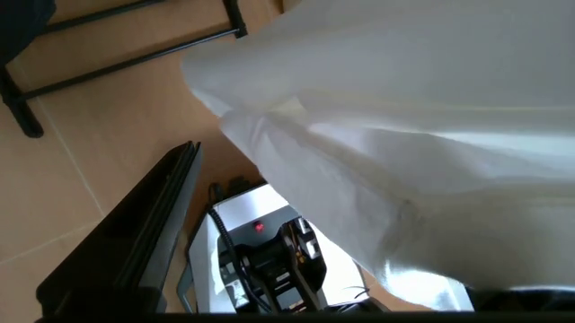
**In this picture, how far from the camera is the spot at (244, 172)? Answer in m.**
1.150 m

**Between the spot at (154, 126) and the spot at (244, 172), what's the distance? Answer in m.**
0.365 m

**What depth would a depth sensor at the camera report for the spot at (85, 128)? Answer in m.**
0.976 m

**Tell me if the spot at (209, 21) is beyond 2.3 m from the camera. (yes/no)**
no

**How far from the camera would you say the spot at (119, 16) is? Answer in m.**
0.969 m

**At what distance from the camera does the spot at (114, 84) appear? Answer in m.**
0.989 m

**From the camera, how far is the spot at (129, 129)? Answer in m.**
1.019 m

